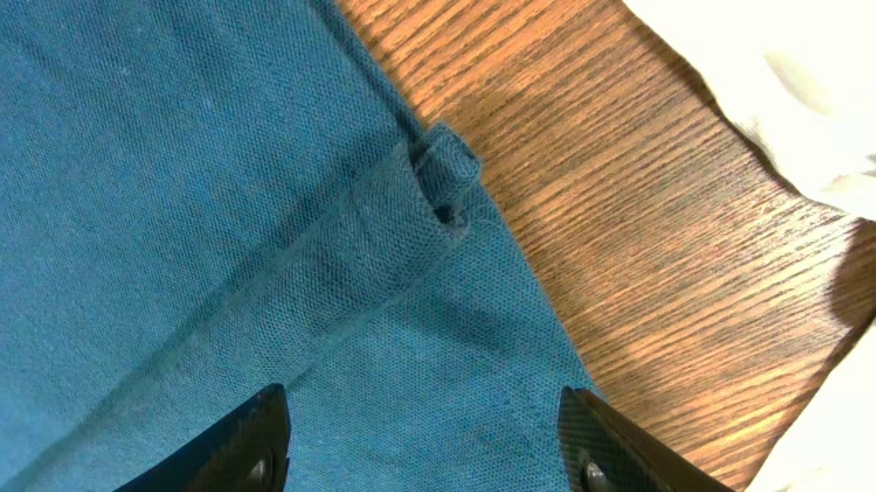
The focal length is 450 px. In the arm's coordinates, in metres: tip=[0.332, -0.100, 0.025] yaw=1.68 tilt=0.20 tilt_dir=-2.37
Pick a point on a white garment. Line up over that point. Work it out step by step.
White garment: at (780, 53)
Where the gripper would land: (447, 339)
Error right in the picture ≈ 0.070 m
Error up in the picture ≈ 0.074 m
Picture right, in the arm's axes = (cos(yaw), sin(yaw)) = (cos(1.68), sin(1.68)) = (-0.109, 0.994)
Picture up, in the arm's axes = (-sin(yaw), cos(yaw)) = (-0.994, -0.109)
Move = error right × picture right + error up × picture up = 0.070 × (-0.109, 0.994) + 0.074 × (-0.994, -0.109) = (-0.081, 0.062) m
Goal = tip + move = (0.332, -0.100) + (-0.081, 0.062) = (0.251, -0.038) m
Distance to move = √((-0.081)² + 0.062²) = 0.102 m
Lined up already (within 0.02 m)? 0.102 ≥ 0.02, so no
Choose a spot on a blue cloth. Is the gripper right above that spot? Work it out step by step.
Blue cloth: at (256, 241)
Where the gripper would land: (447, 339)
Error right in the picture ≈ -0.057 m
Error up in the picture ≈ 0.025 m
Picture right, in the arm's axes = (cos(yaw), sin(yaw)) = (cos(1.68), sin(1.68)) = (-0.109, 0.994)
Picture up, in the arm's axes = (-sin(yaw), cos(yaw)) = (-0.994, -0.109)
Move = error right × picture right + error up × picture up = -0.057 × (-0.109, 0.994) + 0.025 × (-0.994, -0.109) = (-0.019, -0.059) m
Goal = tip + move = (0.332, -0.100) + (-0.019, -0.059) = (0.313, -0.159) m
Distance to move = √((-0.019)² + (-0.059)²) = 0.062 m
Lined up (within 0.02 m)? 0.062 ≥ 0.02, so no
